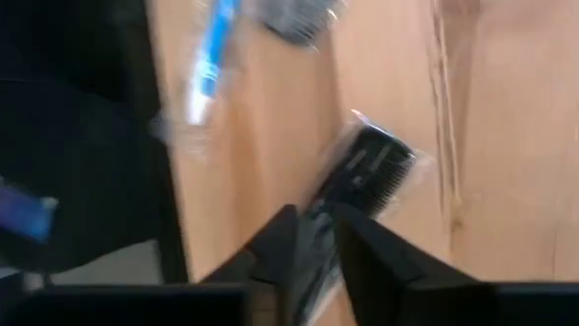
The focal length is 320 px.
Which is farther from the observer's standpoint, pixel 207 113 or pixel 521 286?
pixel 207 113

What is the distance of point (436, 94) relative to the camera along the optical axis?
0.121 metres

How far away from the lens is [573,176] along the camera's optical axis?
108mm

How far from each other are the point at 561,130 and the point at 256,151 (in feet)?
0.380

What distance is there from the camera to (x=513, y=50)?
4.39 inches

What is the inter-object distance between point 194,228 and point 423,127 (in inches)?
4.59

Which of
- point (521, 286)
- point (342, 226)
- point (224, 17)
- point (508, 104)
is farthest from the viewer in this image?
point (224, 17)

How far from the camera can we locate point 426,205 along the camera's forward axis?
12.4 cm

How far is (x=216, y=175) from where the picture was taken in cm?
15.5

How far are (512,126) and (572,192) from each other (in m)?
0.029

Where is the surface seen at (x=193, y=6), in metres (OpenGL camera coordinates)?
(-0.045, 0.074, -0.149)

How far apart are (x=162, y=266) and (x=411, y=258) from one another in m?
0.142

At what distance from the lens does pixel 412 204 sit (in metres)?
0.126

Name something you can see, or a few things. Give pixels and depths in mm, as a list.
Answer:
- dark comb-like packet [368, 175]: 130 mm

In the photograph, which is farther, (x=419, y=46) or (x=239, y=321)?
(x=419, y=46)

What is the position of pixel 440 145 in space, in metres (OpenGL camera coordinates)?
(0.058, 0.007, -0.121)

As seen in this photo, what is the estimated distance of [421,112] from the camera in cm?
12.3

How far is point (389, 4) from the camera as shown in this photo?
12.4cm
